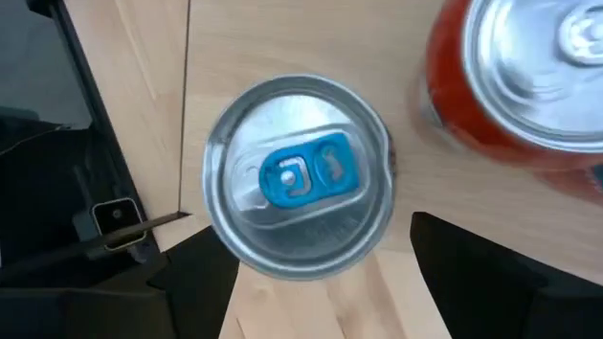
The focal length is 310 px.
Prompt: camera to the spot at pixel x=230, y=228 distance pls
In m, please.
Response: Approx. 0.090 m

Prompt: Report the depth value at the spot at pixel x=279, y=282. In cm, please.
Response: Approx. 27.6 cm

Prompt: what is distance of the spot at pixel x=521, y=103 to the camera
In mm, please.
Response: Approx. 77 mm

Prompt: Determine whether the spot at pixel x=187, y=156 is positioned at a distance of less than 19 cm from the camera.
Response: No

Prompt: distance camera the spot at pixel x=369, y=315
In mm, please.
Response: Approx. 256 mm

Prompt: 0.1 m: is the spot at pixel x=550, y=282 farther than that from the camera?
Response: No

